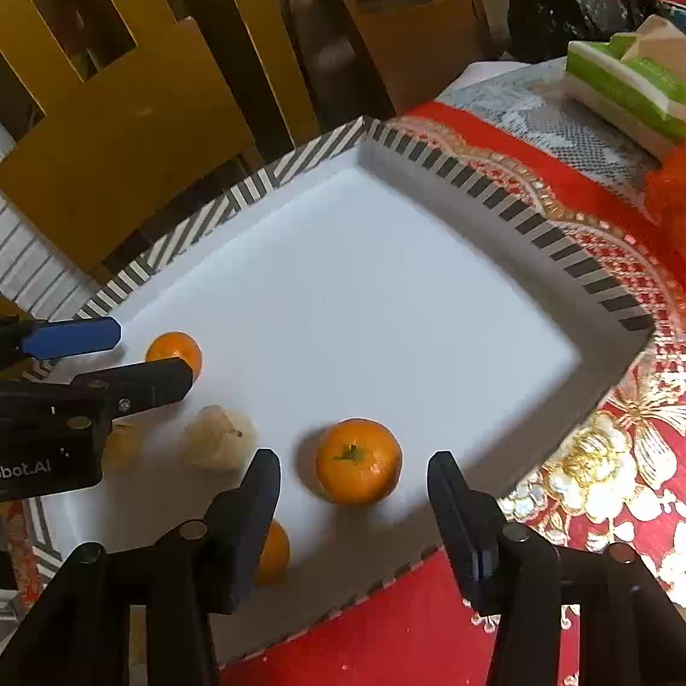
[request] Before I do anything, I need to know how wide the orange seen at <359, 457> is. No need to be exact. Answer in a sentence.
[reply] A grasp on the orange seen at <359, 457> requires a jaw opening of about 0.03 meters.
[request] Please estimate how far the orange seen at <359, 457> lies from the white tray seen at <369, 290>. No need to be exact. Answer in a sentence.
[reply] The estimated distance from the white tray seen at <369, 290> to the orange seen at <359, 457> is 0.10 meters.
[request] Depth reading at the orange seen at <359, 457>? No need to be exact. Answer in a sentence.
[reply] The camera sees the orange seen at <359, 457> at a depth of 0.13 meters.
